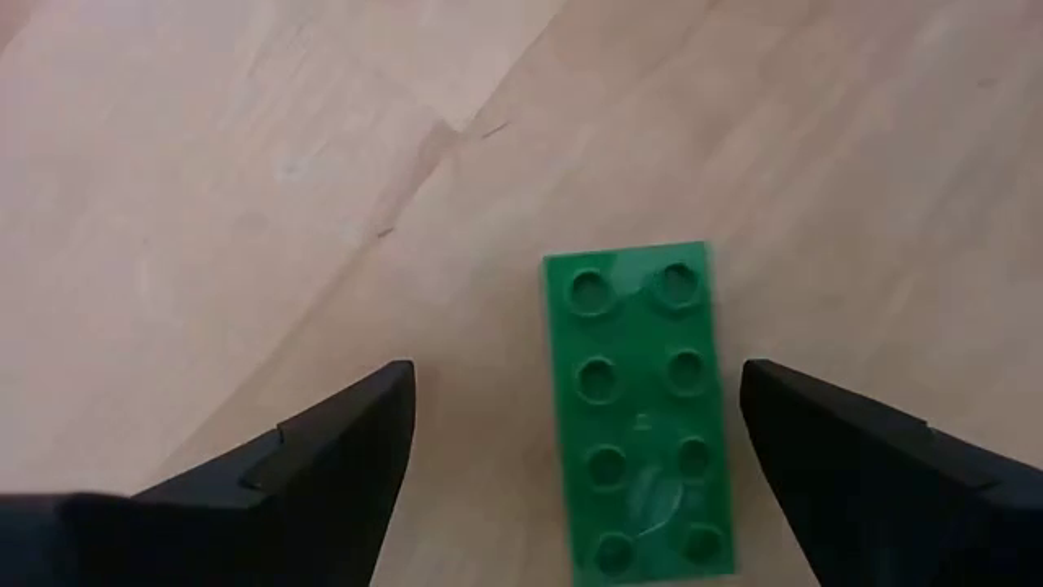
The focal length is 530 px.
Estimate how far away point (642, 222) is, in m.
0.117
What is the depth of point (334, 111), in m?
0.116
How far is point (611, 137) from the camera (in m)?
0.117
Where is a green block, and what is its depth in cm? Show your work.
Location: (628, 294)
Edges: (559, 422), (721, 407)
Size in pixels = √((721 - 559)² + (422 - 407)²) = 163 px
True size ≈ 3.0 cm
Distance from the camera = focal length · true size / size in pixels = 530 · 3.0 / 163 = 9.8 cm
